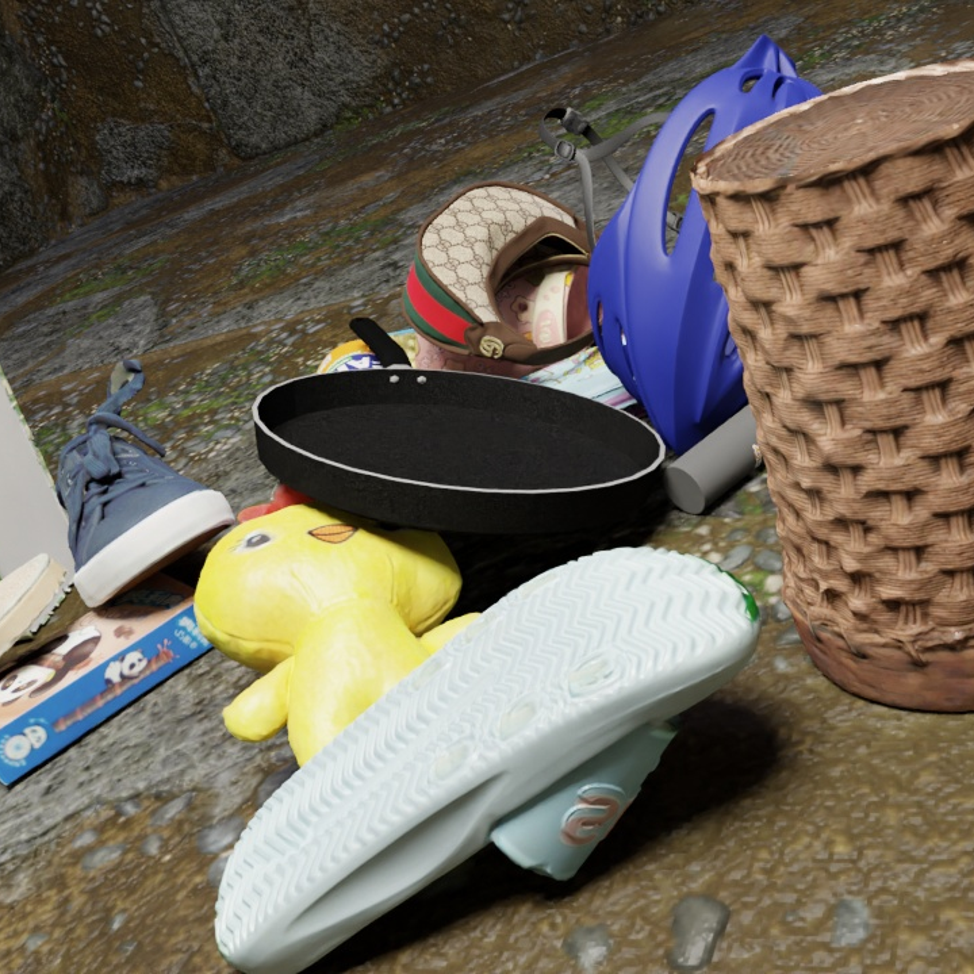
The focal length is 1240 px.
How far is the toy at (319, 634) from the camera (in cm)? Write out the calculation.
Edge pixels: (223, 721), (440, 537)
Actual size ≈ 13.9 cm
Size in pixels = √((440 − 223)² + (721 − 537)²) = 285 px
Distance = focal length × actual size ÷ size in pixels = 1240 × 13.9 ÷ 285 = 60.5 cm
